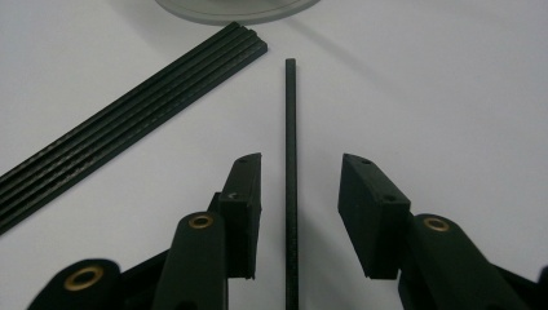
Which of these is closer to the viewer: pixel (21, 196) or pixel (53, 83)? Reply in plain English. That's pixel (21, 196).
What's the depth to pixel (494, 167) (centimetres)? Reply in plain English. The camera is 13.8 cm from pixel (494, 167).
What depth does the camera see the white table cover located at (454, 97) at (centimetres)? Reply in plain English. I'd estimate 15.8 cm.
